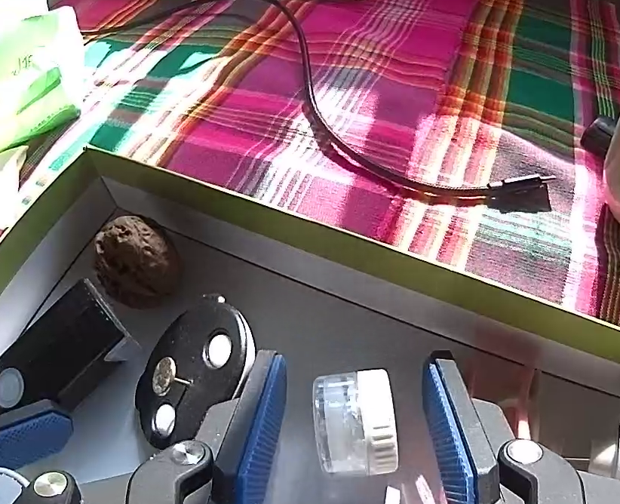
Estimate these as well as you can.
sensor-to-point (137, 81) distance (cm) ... 24.1
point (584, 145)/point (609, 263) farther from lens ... point (584, 145)
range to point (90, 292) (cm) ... 13.3
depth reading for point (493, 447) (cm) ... 7.8
